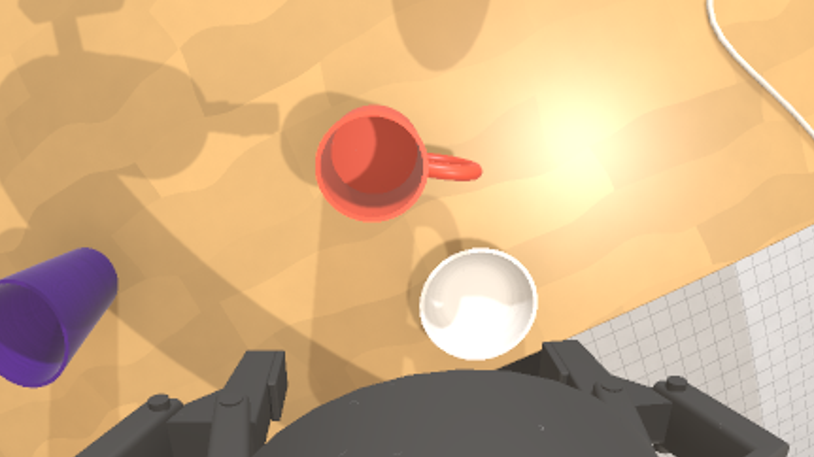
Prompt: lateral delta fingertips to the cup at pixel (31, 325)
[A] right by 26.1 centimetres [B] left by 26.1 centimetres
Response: B

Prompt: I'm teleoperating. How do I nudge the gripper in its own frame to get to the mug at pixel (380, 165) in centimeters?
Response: left by 0.1 centimetres, then up by 0.3 centimetres, then forward by 30.0 centimetres

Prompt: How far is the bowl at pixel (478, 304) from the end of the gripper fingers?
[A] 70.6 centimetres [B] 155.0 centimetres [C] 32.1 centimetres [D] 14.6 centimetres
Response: C

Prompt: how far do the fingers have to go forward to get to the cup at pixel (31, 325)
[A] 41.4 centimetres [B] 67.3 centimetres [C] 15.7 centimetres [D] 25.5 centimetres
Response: D

